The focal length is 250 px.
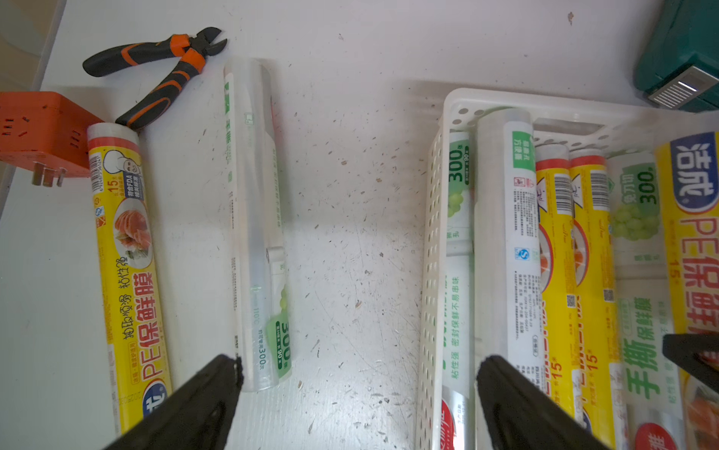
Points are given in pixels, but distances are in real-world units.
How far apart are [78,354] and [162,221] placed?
145 mm

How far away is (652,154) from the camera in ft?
0.83

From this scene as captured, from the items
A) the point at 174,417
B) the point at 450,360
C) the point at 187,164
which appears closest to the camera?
the point at 174,417

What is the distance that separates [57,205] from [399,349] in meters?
0.40

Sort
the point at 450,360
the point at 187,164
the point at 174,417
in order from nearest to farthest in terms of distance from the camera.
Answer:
the point at 174,417
the point at 450,360
the point at 187,164

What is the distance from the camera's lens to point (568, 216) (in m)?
0.25

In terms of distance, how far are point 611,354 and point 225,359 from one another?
0.32 meters

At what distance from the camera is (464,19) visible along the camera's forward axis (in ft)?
1.10

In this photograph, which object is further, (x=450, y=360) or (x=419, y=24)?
(x=419, y=24)

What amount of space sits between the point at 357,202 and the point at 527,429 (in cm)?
23.5

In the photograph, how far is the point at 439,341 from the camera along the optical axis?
190 mm

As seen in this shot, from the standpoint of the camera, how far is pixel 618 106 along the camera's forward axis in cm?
22.5

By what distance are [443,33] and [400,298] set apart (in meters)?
0.32

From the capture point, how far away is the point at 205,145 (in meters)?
0.30

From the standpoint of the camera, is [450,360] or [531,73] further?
[531,73]

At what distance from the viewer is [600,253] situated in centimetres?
24.6

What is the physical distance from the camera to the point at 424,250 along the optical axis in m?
0.28

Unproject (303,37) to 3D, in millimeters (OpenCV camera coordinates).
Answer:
(-71, -224, 323)

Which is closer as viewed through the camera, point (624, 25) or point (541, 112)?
point (541, 112)

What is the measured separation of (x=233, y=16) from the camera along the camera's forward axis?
326 millimetres

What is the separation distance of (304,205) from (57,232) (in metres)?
0.27

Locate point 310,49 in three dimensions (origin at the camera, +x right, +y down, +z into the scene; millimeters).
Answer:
(-62, -207, 321)

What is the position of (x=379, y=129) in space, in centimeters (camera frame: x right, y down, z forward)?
(2.4, -10.7, 30.5)
